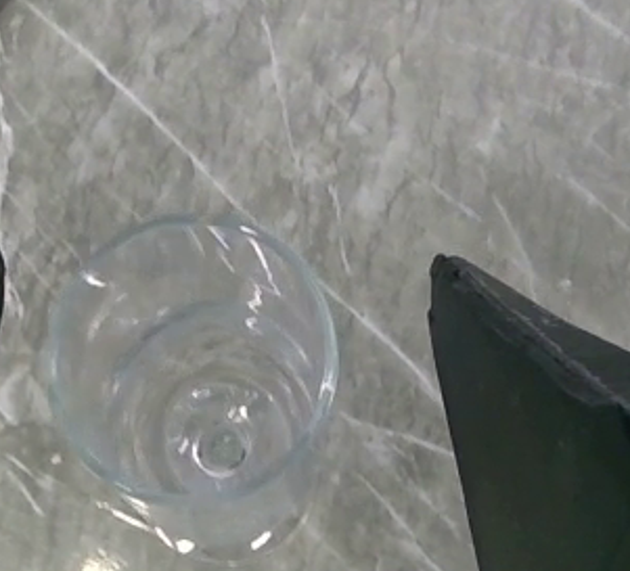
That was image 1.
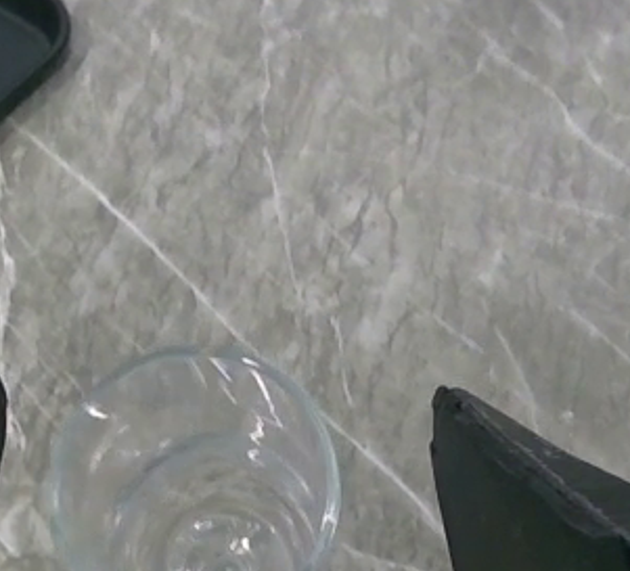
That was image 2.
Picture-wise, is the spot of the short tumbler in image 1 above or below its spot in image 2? above
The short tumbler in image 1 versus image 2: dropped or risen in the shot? risen
